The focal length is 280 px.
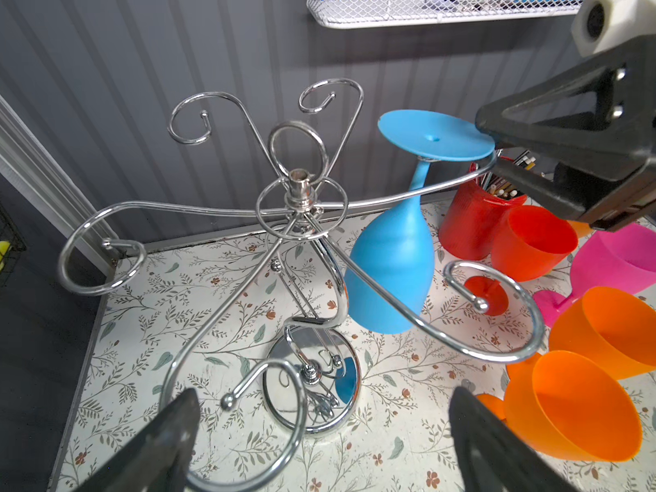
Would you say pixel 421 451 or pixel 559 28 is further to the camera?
pixel 559 28

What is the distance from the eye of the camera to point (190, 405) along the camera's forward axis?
3.46 inches

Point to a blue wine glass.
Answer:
(390, 264)

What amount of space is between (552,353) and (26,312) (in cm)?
65.2

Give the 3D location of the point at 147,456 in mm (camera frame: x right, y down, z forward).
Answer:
(-44, 48, 67)

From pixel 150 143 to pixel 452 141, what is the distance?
1.531 ft

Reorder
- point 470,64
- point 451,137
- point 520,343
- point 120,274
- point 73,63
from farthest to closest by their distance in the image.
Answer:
point 120,274, point 470,64, point 520,343, point 73,63, point 451,137

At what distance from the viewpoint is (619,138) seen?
13.5cm

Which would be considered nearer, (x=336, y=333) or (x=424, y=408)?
(x=424, y=408)

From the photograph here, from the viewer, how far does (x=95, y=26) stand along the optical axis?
0.331 meters

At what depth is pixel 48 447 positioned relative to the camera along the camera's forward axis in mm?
375

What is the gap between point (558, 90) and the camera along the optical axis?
6.38 inches

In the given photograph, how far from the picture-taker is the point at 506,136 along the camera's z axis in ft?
0.551

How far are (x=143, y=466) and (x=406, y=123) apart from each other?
20.7 cm

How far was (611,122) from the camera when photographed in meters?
0.141

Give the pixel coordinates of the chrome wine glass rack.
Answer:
(298,192)

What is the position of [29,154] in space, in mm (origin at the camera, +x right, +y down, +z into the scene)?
(-436, -125, 396)

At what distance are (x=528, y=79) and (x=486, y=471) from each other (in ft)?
2.163

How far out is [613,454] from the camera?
0.778 feet
